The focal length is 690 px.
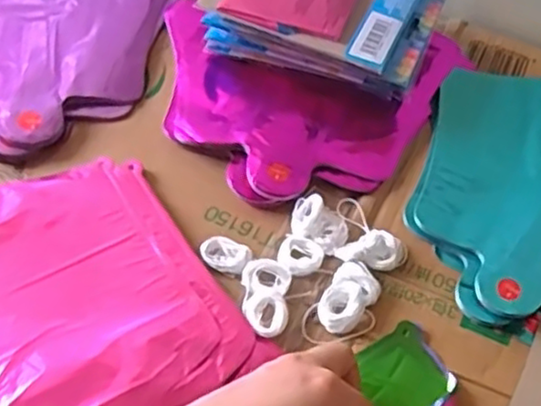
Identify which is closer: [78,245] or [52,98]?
[78,245]

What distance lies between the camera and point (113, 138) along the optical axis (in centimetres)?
52.7

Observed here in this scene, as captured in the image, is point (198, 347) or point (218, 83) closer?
point (198, 347)

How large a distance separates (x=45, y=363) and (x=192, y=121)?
203mm

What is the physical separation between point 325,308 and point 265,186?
9.8cm

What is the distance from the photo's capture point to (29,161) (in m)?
0.508

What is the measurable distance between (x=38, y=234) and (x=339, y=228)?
19.7cm

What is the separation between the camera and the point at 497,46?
608mm

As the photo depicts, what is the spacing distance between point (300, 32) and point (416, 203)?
0.513 ft

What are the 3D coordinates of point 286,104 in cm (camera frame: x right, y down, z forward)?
(1.3, -7.5, 53.0)

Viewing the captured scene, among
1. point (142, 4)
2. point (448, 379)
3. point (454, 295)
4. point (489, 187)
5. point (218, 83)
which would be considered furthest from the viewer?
point (142, 4)

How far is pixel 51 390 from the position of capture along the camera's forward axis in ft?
1.304

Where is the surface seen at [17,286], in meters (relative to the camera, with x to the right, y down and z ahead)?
(-0.154, 0.052, 0.442)

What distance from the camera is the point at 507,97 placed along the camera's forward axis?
55.6 cm

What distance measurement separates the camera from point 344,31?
0.521 metres

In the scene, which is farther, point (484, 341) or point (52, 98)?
point (52, 98)

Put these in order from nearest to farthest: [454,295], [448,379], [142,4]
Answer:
1. [448,379]
2. [454,295]
3. [142,4]

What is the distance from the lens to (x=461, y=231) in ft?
1.552

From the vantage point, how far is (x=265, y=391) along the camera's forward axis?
337 mm

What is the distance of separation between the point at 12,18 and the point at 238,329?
0.339 metres

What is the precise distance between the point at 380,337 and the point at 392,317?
1.6 centimetres

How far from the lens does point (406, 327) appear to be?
42.7 cm

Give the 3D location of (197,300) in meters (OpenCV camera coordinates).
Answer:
(-0.044, 0.061, 0.433)
